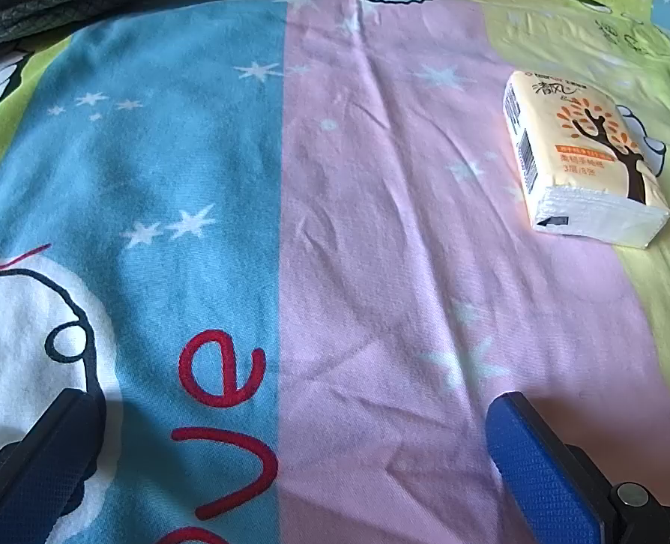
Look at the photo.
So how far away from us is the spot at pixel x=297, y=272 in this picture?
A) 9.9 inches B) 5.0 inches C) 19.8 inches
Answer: B) 5.0 inches
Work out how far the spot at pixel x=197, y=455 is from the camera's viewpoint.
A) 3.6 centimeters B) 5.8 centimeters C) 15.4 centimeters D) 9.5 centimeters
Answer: D) 9.5 centimeters
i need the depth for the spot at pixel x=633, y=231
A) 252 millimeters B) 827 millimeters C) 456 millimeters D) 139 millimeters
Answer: D) 139 millimeters
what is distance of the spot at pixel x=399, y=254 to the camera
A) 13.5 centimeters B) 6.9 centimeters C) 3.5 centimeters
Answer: A) 13.5 centimeters
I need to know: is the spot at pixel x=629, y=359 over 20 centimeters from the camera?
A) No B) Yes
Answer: A) No
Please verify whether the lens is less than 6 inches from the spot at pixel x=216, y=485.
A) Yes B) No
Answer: A) Yes
